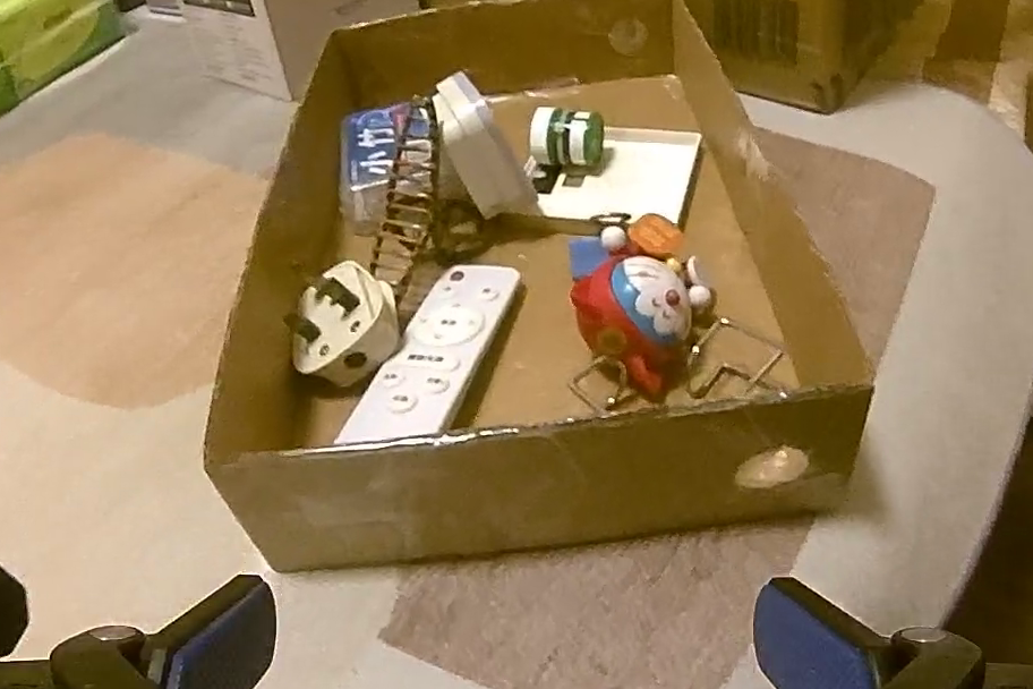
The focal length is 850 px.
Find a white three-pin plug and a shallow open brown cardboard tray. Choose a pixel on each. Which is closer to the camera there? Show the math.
White three-pin plug: at (343, 328), depth ≈ 34.1 cm
Shallow open brown cardboard tray: at (541, 492), depth ≈ 26.6 cm
Depths: 26.6 < 34.1
Closer: shallow open brown cardboard tray
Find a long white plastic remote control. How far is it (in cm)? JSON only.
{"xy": [434, 356], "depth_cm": 34.0}
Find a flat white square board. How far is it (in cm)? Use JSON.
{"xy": [638, 169], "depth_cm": 43.1}
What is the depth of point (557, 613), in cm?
27.3
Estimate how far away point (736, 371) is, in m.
0.332
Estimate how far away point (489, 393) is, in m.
0.343
